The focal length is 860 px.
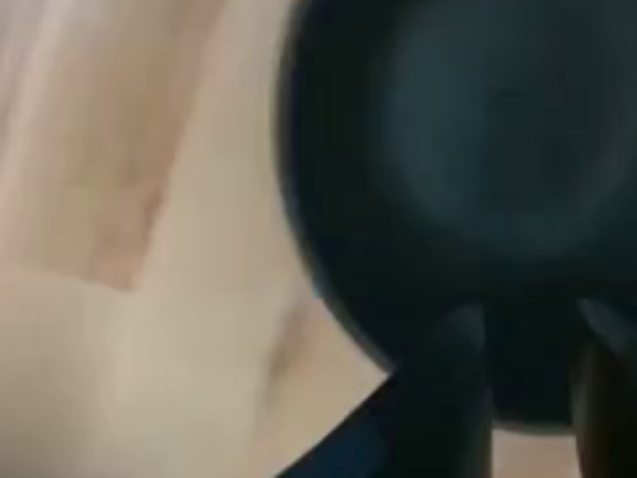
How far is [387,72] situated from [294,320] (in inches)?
3.17

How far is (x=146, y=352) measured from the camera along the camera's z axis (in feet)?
0.856

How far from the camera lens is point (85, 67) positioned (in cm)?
23.9

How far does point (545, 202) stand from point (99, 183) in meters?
0.128

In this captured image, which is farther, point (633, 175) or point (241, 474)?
point (241, 474)

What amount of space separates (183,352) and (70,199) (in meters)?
0.055

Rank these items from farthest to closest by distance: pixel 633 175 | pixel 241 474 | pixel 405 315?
1. pixel 241 474
2. pixel 633 175
3. pixel 405 315

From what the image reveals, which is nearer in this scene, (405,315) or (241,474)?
(405,315)

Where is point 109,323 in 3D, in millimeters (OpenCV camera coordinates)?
(-58, 24, 258)

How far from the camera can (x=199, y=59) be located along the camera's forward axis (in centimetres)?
24.2

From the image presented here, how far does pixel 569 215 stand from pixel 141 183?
124 mm

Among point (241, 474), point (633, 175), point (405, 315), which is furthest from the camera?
point (241, 474)

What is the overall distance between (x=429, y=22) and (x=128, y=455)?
0.508ft

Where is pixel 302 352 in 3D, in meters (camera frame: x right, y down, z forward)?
(-0.004, 0.034, 0.267)

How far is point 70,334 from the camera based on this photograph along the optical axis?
257mm

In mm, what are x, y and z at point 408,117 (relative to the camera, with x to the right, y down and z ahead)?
(26, -35, 242)

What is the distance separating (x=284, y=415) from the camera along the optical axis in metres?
0.271

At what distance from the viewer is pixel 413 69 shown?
9.38 inches

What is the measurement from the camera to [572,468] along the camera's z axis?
0.949ft

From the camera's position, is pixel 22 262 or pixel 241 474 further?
pixel 241 474

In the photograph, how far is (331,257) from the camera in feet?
0.680

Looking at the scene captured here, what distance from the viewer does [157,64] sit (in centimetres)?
24.1

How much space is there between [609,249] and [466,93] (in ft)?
0.206
